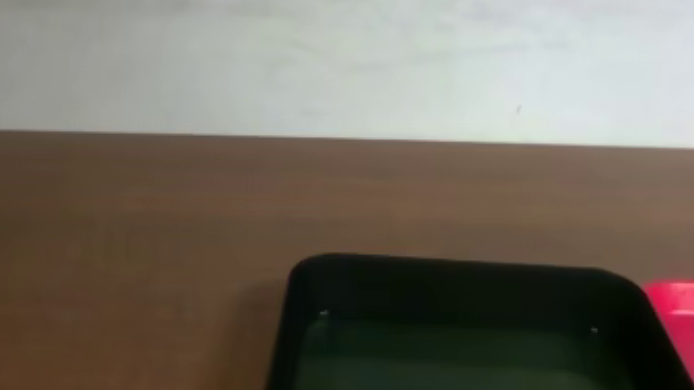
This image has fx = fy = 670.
In camera coordinates, pixel <19, 97> has a depth of 62.6 centimetres.
Of the two, pixel <643, 269> and pixel <580, 95>, the farther is pixel <580, 95>.
The depth of pixel <111, 85> exceeds that of pixel <549, 364> by 26.2 centimetres.
